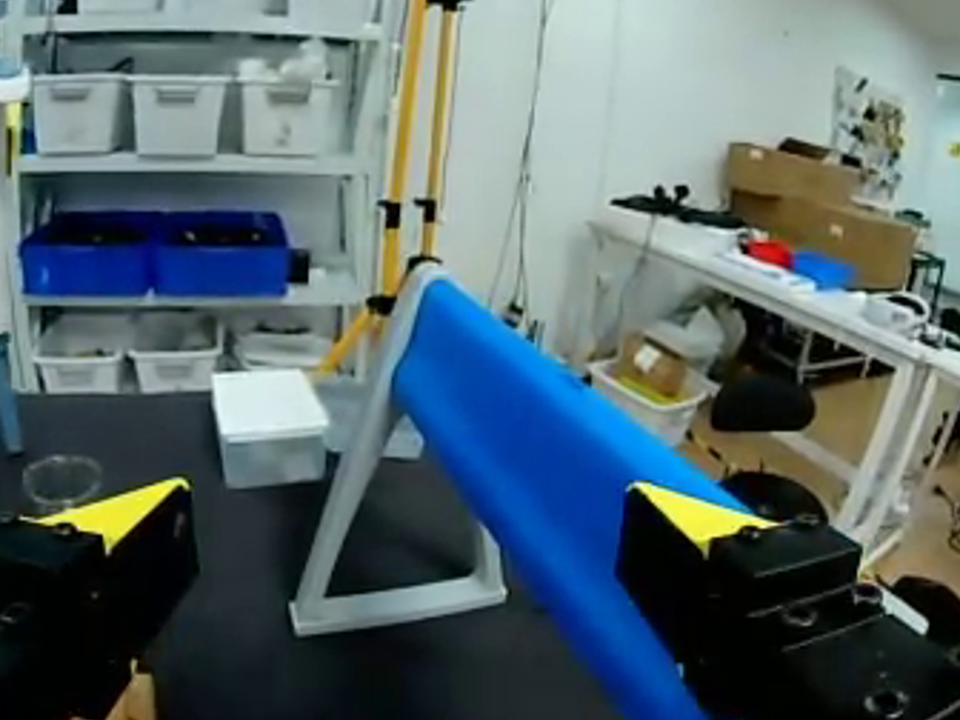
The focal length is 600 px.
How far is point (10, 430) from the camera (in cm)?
51.0
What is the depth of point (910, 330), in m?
1.207
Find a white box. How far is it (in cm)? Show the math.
Location: (270, 412)
Edges: (218, 430), (327, 430)
Size in pixels = 327 − 218 = 109 px
True size ≈ 10.3 cm
Distance = focal length × true size ÷ size in pixels = 600 × 10.3 ÷ 109 = 56.7 cm
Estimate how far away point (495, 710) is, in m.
0.321
